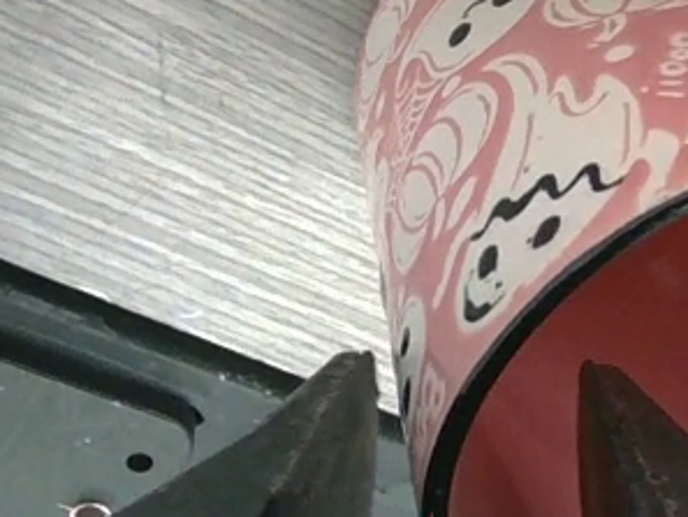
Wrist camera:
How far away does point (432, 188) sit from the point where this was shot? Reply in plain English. Around 5.1 inches.
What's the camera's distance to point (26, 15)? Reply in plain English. Close to 7.8 inches.
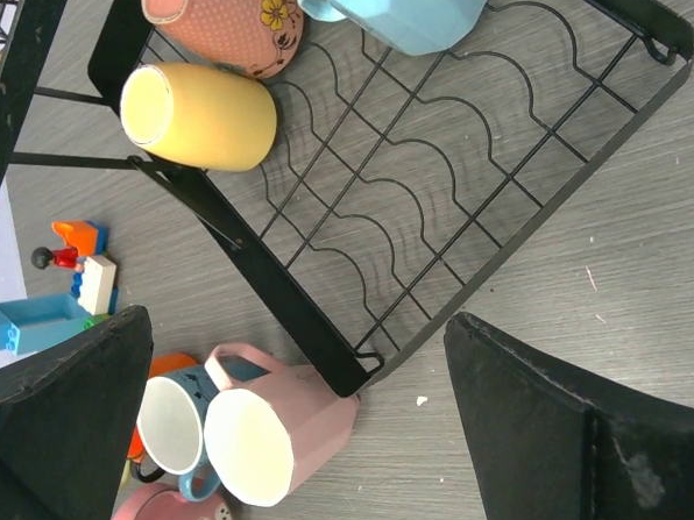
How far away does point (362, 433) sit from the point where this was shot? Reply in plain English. Around 17.0 inches.
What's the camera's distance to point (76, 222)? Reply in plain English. Close to 22.2 inches.
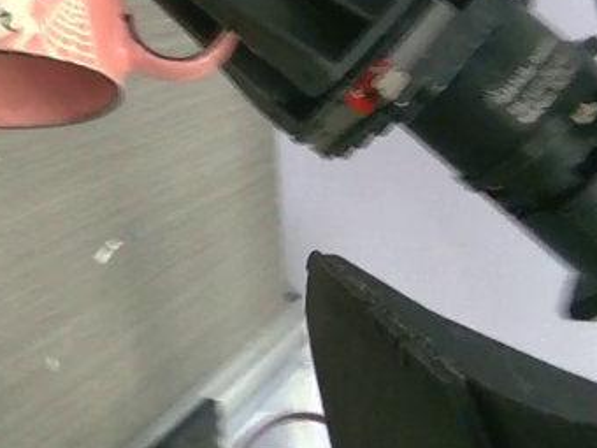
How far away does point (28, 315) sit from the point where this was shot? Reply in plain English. Around 17.8 inches.
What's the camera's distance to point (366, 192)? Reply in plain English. Close to 30.7 inches.
